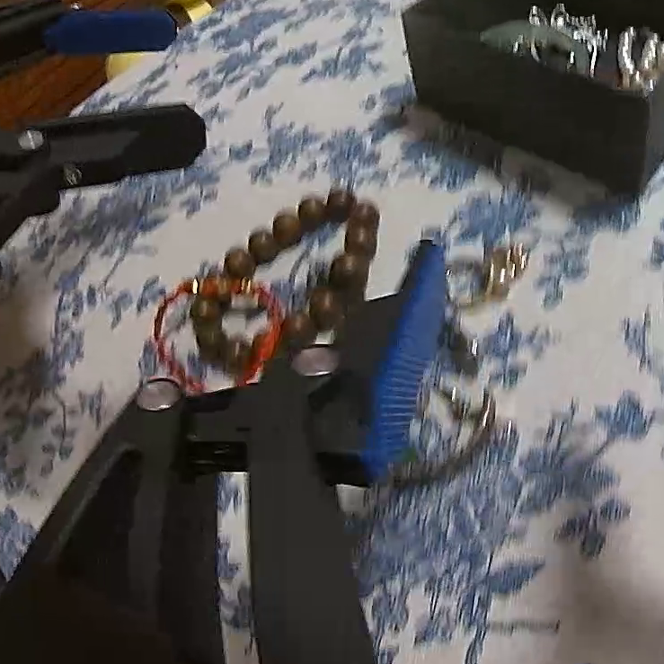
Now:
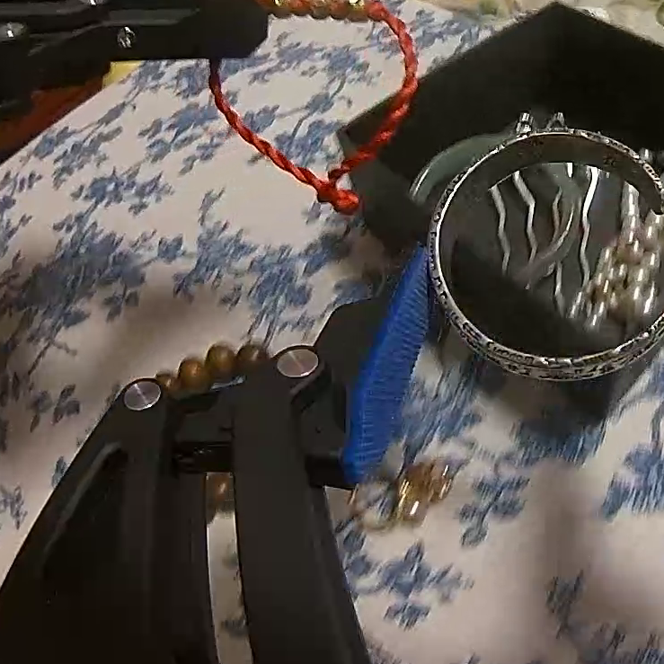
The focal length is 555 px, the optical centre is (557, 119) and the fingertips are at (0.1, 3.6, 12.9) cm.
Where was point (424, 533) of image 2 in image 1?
[511, 303]
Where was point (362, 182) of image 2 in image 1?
[424, 48]
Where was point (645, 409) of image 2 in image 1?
out of view
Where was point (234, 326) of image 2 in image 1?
[317, 189]
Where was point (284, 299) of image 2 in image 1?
[357, 163]
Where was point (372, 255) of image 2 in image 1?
[429, 121]
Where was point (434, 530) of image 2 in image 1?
[519, 300]
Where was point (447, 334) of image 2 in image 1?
[501, 162]
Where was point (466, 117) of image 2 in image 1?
[494, 7]
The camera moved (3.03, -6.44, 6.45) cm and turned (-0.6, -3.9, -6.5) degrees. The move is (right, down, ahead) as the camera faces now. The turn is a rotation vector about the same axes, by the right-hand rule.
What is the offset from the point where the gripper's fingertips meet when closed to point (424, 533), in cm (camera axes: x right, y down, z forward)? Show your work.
Same point in image 1: (511, 303)
Lens distortion: too large to triangulate
Depth by eye ≈ 13.4 cm
Right of the camera ≈ -4.1 cm
Down from the camera ≈ 12.9 cm
Offset = (right, down, depth) - fingertips = (-4.1, 12.9, 13.4) - (0.1, 3.6, 12.9) = (-4.2, 9.3, 0.5) cm
Is that point where the fingertips would close? no
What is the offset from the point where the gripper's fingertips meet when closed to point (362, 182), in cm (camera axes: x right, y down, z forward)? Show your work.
Same point in image 1: (424, 48)
Lens distortion: small
With the camera's turn undone = (424, 48) rotated by (0.6, 3.9, 6.5) degrees = (472, 31)
Disparity in y = 31 - 182 = -151 px
Pixels from centre = 31 - 119 = -88 px
Depth = (focal length * move down - pixels from centre * move ahead) / disparity = (555 * (-6.44) - (-88) * 6.45) / (-151) = (-3574.2 - (-567.6)) / (-151) = -3006.6 / (-151) = 19.9 cm
Right of the camera ≈ -7.3 cm
Down from the camera ≈ 2.4 cm
Offset = (right, down, depth) - fingertips = (-7.3, 2.4, 19.9) - (0.1, 3.6, 12.9) = (-7.4, -1.2, 7.0) cm
Is that point where the fingertips would close? no
